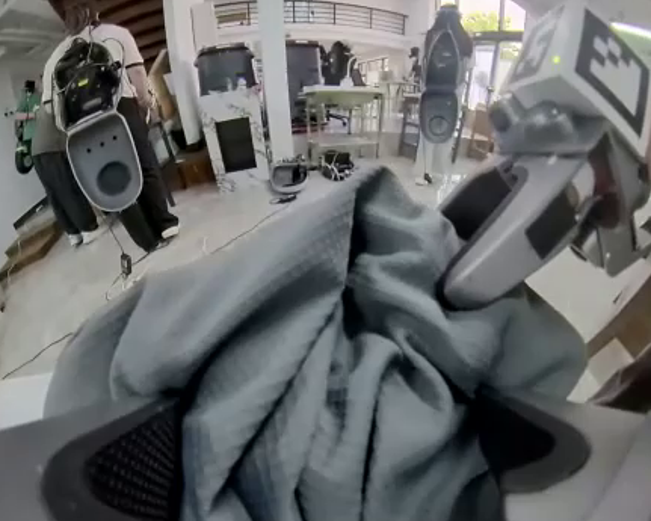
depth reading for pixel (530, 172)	0.09m
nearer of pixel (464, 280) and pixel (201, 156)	pixel (464, 280)
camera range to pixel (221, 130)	1.60m
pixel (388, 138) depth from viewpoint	2.81m
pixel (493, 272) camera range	0.09m
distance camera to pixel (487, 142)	2.72m
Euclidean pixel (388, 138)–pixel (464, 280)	3.26m
